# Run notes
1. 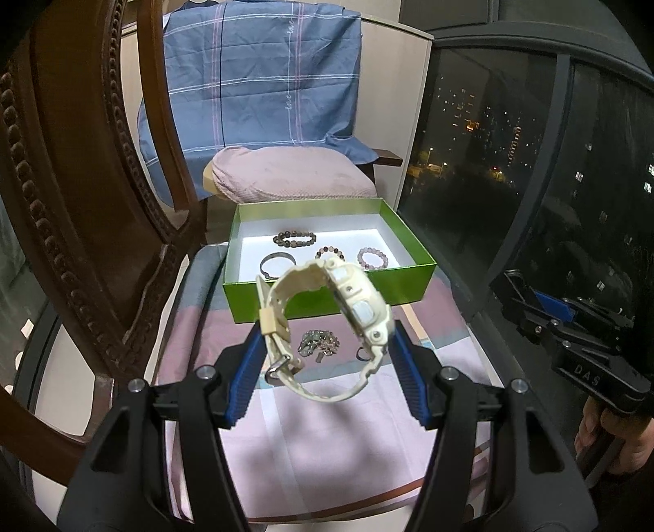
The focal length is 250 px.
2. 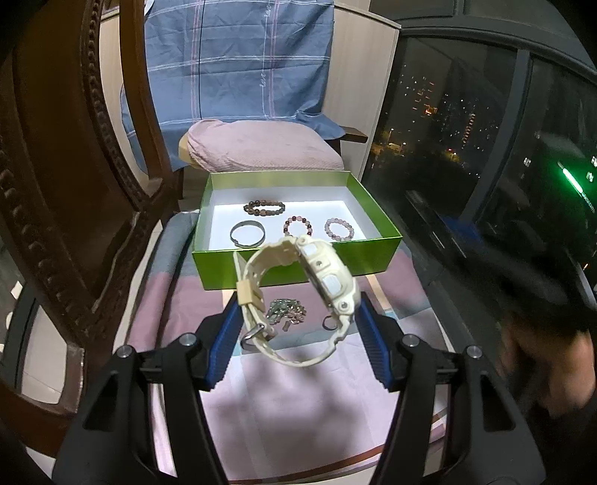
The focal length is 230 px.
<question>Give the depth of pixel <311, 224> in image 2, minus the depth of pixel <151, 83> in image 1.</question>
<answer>205 mm</answer>
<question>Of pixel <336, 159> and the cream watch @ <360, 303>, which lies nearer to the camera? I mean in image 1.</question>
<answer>the cream watch @ <360, 303></answer>
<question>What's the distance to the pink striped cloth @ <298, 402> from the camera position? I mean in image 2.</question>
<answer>roughly 192 mm</answer>
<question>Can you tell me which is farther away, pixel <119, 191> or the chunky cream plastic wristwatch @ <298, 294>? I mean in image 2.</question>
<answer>the chunky cream plastic wristwatch @ <298, 294></answer>
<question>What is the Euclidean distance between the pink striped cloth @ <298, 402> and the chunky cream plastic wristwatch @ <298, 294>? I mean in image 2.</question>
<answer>roughly 144 mm</answer>
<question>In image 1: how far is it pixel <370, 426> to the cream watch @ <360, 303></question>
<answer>roughly 192 mm</answer>
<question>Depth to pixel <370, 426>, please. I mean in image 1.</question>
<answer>roughly 217 mm</answer>
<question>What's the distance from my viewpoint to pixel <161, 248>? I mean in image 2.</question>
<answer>roughly 285 mm</answer>
